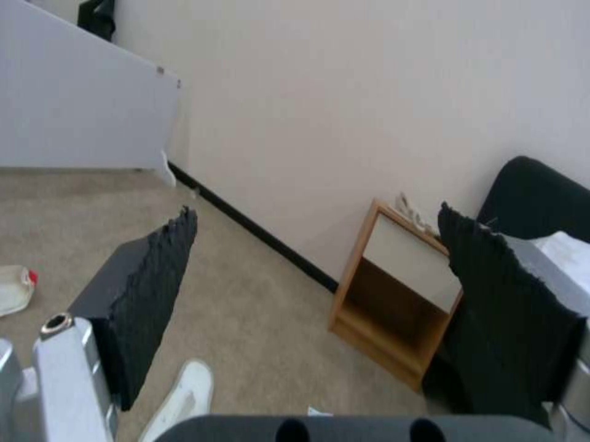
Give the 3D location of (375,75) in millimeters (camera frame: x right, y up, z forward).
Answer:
(378, 516, 1411)

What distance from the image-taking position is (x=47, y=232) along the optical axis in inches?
33.91

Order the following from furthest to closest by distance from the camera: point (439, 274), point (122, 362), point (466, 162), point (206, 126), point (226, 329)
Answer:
point (206, 126), point (466, 162), point (439, 274), point (226, 329), point (122, 362)

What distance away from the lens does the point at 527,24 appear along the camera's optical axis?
1.241m

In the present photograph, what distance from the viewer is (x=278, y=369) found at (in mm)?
902

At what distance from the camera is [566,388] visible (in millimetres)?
75

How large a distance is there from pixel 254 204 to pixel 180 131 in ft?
1.773

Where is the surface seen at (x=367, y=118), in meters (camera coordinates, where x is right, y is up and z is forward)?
(0.343, 0.370, 1.438)

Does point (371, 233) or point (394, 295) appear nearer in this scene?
point (371, 233)

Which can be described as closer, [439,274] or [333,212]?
[439,274]

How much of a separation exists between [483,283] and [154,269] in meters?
0.107

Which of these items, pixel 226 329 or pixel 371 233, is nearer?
pixel 226 329

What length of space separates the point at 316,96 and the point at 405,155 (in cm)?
48.0

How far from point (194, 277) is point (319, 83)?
91.8 centimetres

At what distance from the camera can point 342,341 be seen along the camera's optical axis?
47.70 inches

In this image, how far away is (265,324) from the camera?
3.435ft

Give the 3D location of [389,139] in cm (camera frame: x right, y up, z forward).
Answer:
(44.4, 29.0, 142.2)

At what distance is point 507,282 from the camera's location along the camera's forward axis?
9.0 cm

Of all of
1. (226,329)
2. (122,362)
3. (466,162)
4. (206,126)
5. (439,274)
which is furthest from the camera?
(206,126)

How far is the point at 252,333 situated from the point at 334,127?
0.869 meters

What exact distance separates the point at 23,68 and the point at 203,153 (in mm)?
827

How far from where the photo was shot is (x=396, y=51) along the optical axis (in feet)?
4.521

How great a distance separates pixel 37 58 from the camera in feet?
3.087
